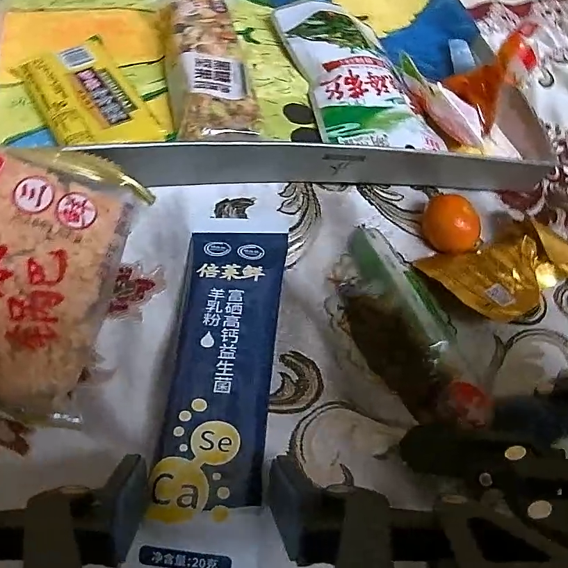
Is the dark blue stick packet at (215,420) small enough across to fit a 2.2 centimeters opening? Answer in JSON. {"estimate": false}
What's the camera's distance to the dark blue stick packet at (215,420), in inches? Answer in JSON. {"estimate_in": 6.5}
